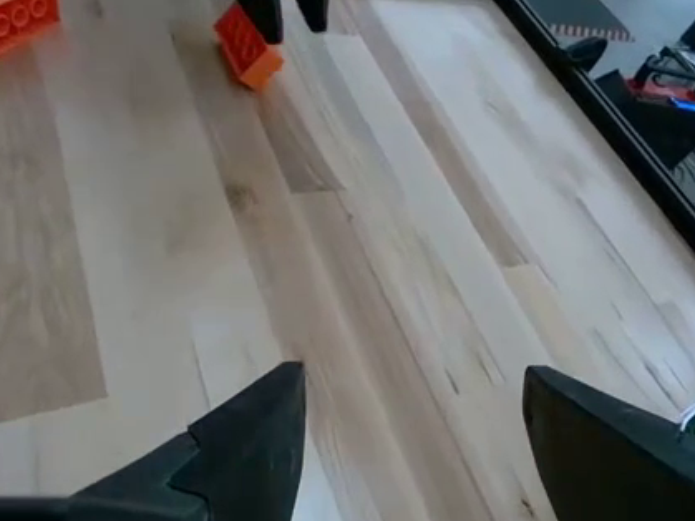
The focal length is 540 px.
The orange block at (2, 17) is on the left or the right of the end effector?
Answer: left
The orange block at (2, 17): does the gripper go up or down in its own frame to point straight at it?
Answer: Up.
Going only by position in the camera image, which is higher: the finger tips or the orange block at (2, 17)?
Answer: The orange block at (2, 17).
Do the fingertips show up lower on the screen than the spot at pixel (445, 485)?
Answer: No.
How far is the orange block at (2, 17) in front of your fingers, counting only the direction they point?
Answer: Approximately 27.6 cm.
